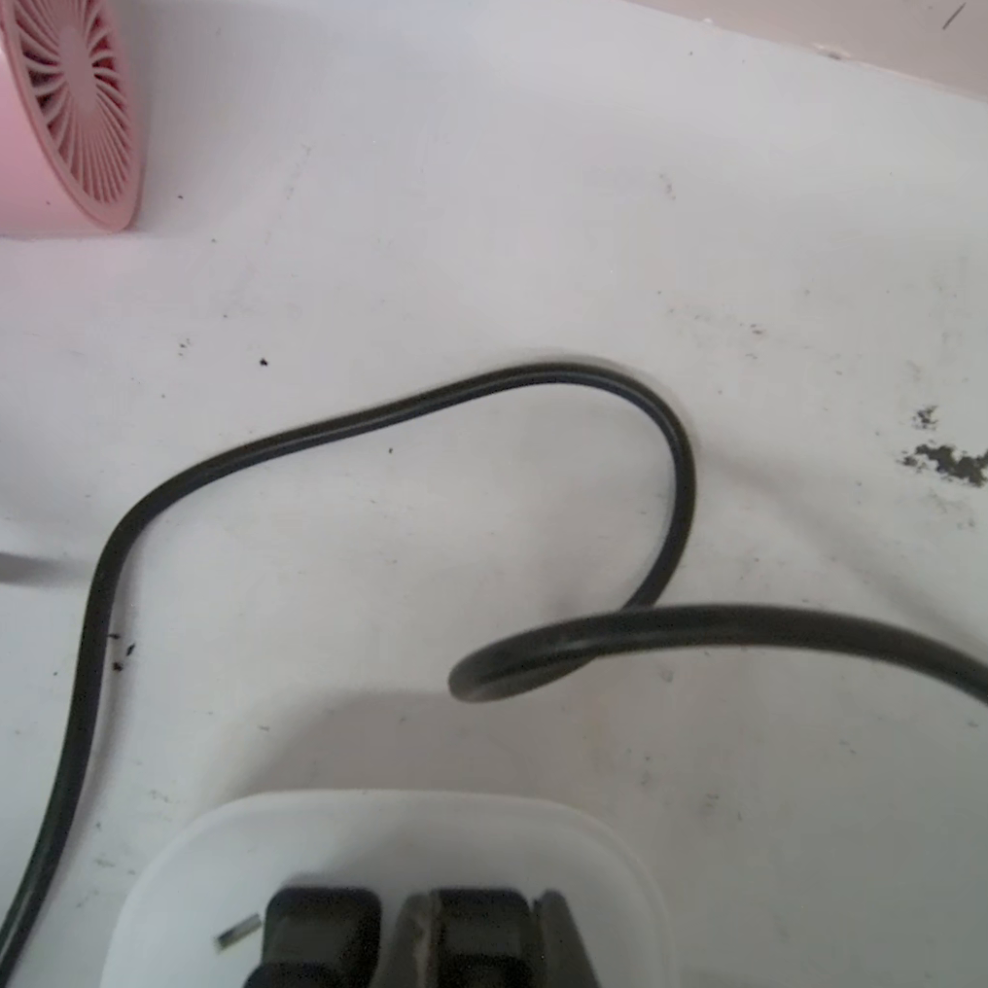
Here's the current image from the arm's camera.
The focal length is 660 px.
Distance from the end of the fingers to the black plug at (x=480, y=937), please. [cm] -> 1.0
